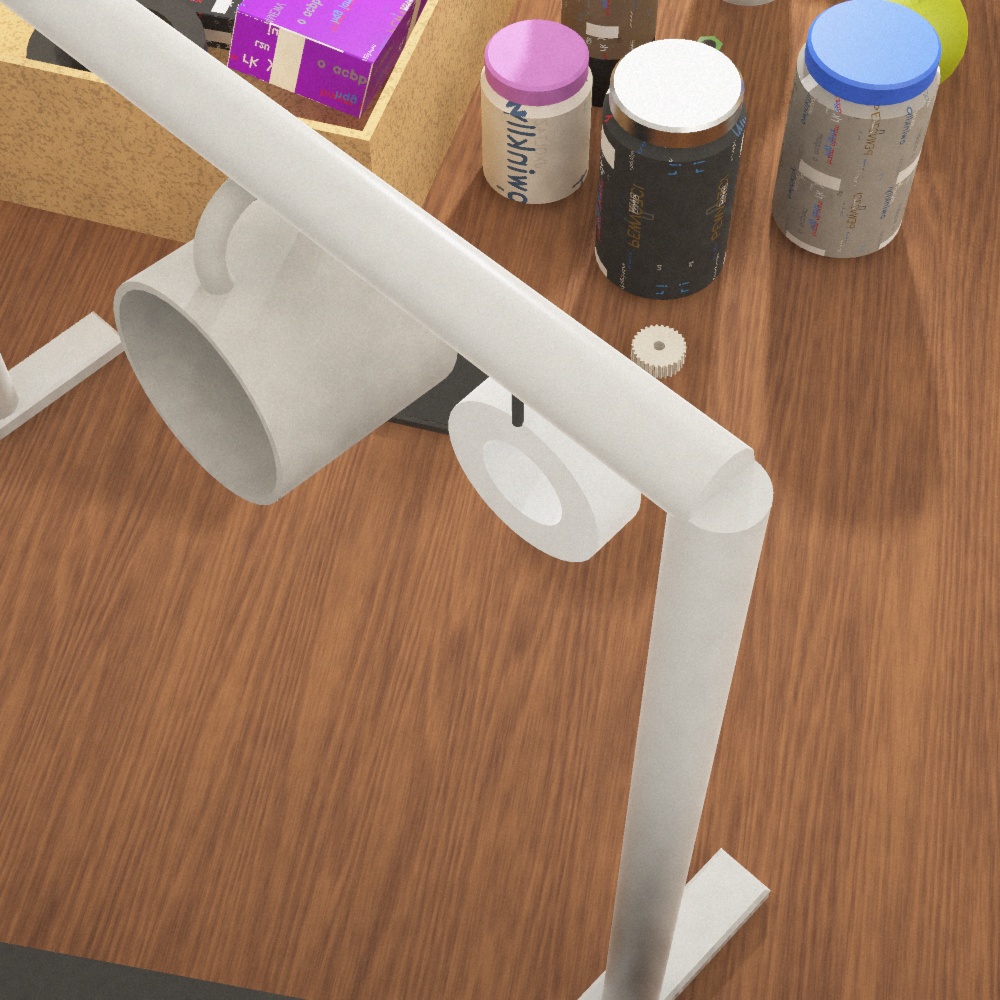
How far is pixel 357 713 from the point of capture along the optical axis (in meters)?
0.838

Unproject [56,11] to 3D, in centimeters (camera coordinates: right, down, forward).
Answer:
(-13.3, -14.7, 50.4)

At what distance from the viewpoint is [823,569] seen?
88.2cm

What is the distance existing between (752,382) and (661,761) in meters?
0.465

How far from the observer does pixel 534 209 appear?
1.027m

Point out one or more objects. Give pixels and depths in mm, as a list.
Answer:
- jar [668, 168]: 889 mm

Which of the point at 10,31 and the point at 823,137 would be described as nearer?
the point at 823,137

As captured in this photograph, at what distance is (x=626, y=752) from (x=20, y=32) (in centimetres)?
64.8

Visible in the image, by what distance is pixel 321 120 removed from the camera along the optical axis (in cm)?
106.7

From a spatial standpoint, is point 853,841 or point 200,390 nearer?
point 200,390

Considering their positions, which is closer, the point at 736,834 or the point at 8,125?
the point at 736,834

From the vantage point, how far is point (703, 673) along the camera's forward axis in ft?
1.538

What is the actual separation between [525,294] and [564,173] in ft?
1.931

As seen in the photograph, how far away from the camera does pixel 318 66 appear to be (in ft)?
3.235

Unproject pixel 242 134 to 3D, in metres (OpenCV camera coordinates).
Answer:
(-0.072, -0.103, 0.470)

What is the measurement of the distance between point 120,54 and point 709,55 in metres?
0.479

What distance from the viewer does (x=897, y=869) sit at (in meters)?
0.790

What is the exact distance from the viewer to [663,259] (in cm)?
94.9
